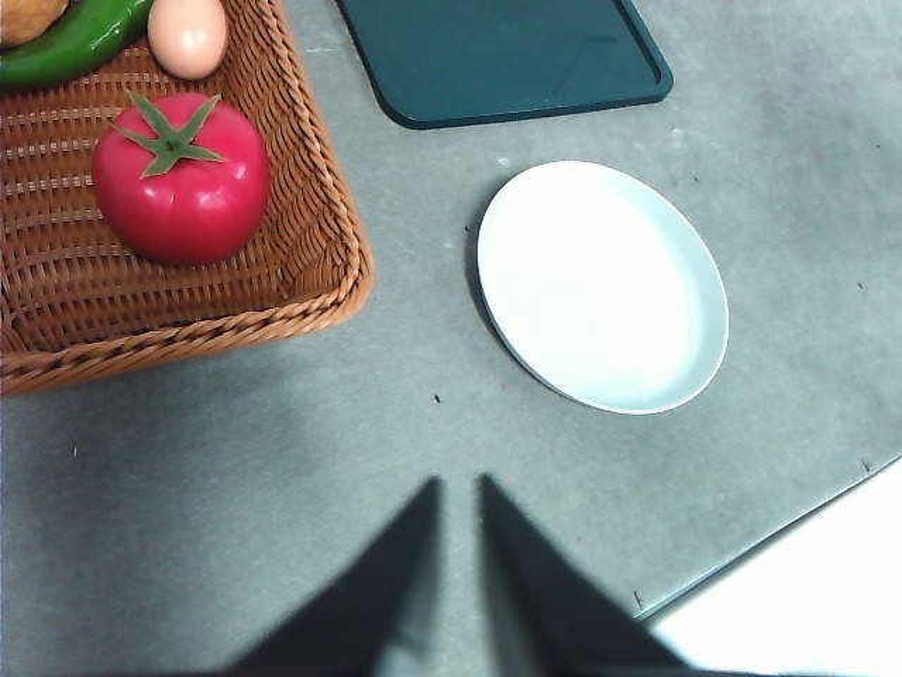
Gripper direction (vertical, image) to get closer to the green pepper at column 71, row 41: up.
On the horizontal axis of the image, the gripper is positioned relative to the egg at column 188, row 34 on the right.
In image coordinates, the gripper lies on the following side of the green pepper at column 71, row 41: right.
